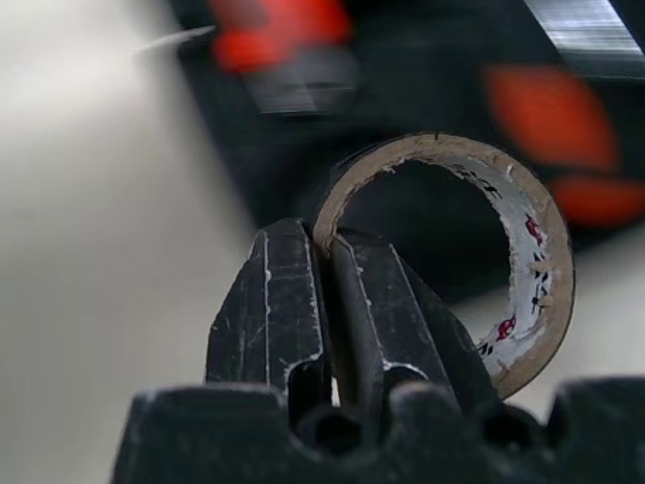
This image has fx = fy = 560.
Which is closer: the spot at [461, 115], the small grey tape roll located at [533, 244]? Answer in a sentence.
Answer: Weighing the spot at [461, 115] against the small grey tape roll located at [533, 244] for camera distance, the nearer is the small grey tape roll located at [533, 244].
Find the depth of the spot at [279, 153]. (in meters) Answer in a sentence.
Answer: The camera sees the spot at [279, 153] at a depth of 0.158 m.
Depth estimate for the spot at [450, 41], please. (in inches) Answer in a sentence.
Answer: The spot at [450, 41] lies at roughly 6.5 in from the camera.
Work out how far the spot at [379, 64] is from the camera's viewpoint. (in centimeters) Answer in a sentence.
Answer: Measured from the camera, the spot at [379, 64] is 16.3 cm away.
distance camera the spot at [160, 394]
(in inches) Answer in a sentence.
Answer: The spot at [160, 394] has a depth from the camera of 2.4 in.
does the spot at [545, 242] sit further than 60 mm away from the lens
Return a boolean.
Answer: true
